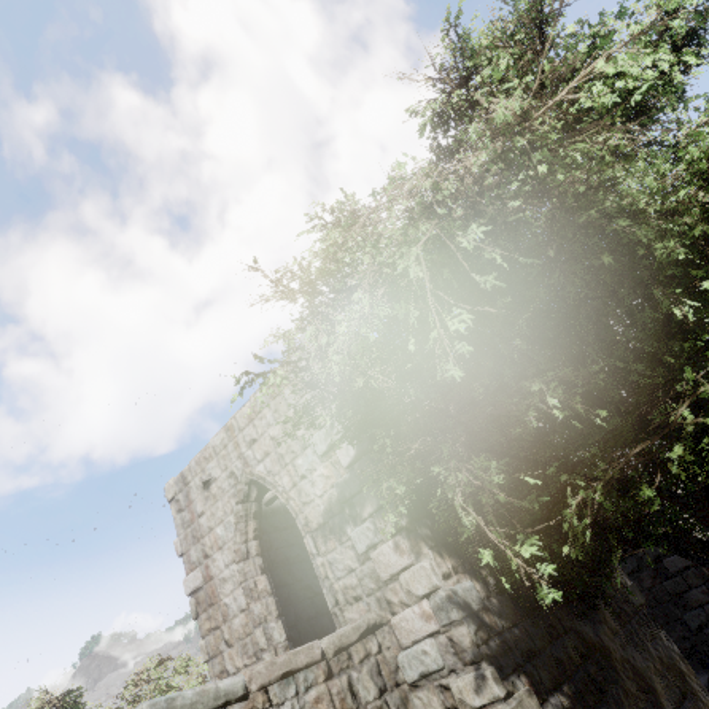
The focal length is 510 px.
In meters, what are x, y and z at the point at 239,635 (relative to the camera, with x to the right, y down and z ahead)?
(-2.22, 5.23, 9.87)

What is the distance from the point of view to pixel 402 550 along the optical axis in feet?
25.1

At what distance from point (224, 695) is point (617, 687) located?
6.13 m

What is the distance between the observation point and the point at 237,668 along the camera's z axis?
9.80m

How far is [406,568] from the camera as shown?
7616mm

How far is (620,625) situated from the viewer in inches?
385

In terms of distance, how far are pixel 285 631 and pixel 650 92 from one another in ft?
33.9

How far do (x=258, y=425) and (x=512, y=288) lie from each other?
6.28 m

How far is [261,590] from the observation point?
973 centimetres

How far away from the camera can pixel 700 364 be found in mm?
5154

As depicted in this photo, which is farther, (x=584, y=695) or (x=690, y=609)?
(x=690, y=609)

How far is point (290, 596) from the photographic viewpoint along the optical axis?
40.1ft

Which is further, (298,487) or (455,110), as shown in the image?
(298,487)

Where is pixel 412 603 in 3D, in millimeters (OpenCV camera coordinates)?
(751, 3420, 7472)

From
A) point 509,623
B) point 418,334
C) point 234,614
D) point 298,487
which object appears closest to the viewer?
point 418,334

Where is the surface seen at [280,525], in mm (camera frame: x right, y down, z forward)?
(-1966, 4332, 13299)

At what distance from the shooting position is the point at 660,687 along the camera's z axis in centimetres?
932

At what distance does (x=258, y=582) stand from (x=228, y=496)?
1716 mm

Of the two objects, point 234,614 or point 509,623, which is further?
point 234,614

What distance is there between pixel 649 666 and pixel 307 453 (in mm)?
6725

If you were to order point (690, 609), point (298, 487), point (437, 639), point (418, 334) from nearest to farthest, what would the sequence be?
1. point (418, 334)
2. point (437, 639)
3. point (298, 487)
4. point (690, 609)

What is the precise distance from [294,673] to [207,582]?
16.1ft

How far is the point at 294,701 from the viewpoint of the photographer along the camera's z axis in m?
6.24
